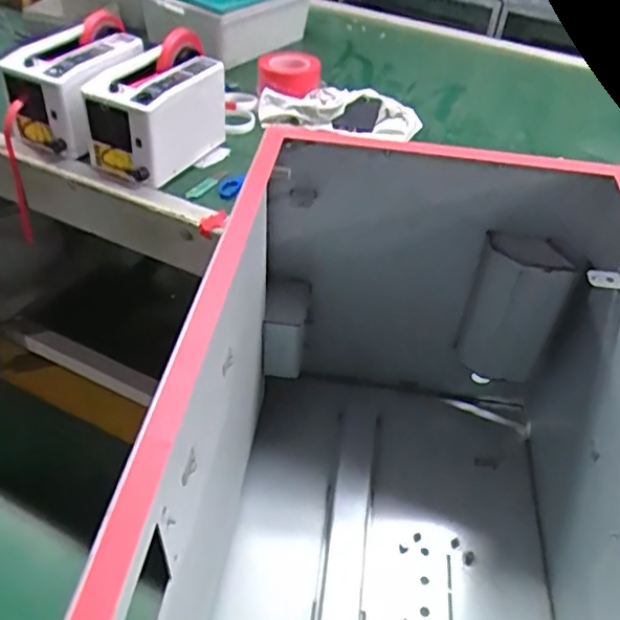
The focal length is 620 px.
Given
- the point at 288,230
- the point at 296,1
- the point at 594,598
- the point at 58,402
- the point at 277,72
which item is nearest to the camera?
the point at 594,598

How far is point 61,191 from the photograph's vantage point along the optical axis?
0.99 m

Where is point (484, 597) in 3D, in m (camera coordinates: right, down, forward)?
(0.157, 0.259, 0.557)

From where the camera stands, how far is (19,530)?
1.37 metres

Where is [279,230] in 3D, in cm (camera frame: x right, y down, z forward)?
(-2.9, -7.4, 58.0)

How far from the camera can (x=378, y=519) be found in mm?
606

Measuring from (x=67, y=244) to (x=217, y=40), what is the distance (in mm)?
611

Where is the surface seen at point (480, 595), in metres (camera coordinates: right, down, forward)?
(0.153, 0.257, 0.558)

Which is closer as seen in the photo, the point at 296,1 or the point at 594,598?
the point at 594,598

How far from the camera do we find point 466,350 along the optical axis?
2.117ft

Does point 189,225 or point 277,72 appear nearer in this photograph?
point 189,225

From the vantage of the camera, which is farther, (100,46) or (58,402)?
(58,402)

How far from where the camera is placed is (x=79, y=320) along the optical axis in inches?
71.54

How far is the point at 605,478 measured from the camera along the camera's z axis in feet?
1.57

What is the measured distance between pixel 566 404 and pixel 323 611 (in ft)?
0.96

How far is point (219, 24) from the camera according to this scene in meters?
1.17

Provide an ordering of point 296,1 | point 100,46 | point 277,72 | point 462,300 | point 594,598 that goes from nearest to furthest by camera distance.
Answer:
point 594,598
point 462,300
point 100,46
point 277,72
point 296,1

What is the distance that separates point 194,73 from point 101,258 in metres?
0.80

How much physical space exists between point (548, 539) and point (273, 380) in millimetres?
305

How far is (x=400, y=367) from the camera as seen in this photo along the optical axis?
2.290ft

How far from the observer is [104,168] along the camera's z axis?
3.218 feet

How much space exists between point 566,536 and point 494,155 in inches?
12.98

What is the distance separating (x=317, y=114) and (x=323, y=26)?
16.94 inches
